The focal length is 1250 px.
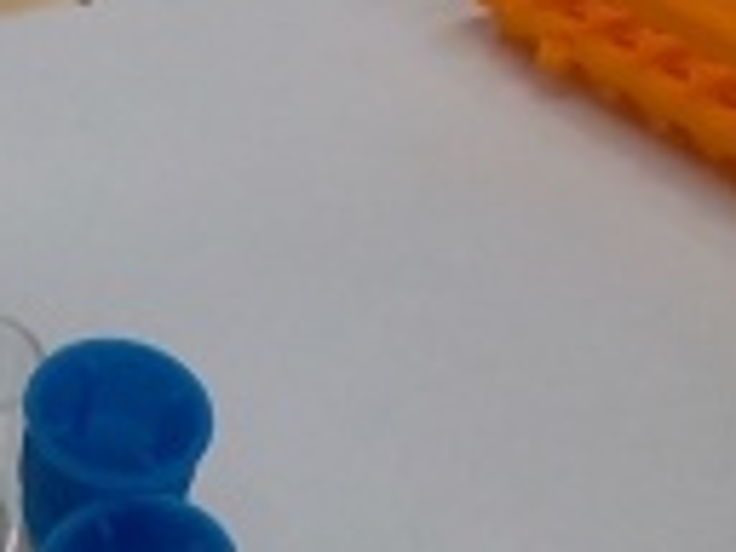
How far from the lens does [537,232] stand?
1.246ft

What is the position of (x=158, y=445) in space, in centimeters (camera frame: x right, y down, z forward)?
(-1.9, 1.5, 10.7)

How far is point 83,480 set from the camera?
100mm

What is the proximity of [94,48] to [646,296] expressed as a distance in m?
0.20

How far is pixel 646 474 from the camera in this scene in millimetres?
306

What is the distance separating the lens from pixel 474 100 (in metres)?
0.44

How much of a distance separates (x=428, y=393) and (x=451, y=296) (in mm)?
42

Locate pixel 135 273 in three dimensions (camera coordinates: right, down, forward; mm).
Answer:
(-63, 0, 329)

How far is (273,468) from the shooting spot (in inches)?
11.10

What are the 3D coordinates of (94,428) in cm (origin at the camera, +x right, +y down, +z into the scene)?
(-2.4, 1.3, 10.7)

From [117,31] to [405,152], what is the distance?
0.366 ft

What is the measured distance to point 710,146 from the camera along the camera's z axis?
42.2cm

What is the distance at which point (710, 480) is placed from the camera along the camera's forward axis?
308mm

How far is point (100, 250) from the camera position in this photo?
33.4cm

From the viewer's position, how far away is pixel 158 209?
353mm

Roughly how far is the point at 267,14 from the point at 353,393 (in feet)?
0.65
